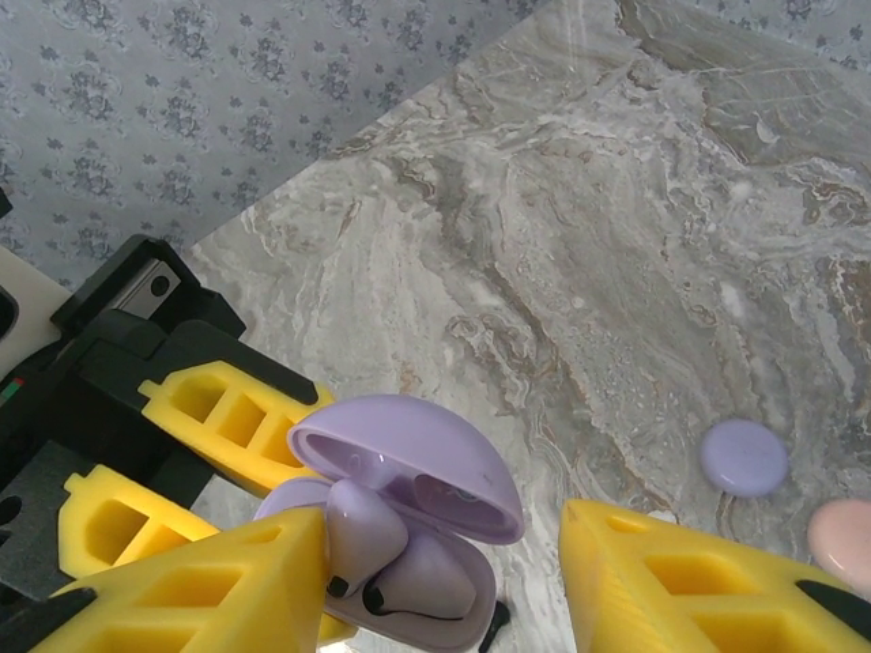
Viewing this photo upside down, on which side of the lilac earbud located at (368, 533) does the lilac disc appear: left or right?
Left

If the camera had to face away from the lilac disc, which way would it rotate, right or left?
Left

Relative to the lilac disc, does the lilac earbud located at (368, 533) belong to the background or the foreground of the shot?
The foreground

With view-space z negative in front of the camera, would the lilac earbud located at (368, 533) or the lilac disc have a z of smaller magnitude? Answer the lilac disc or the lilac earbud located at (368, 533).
The lilac earbud

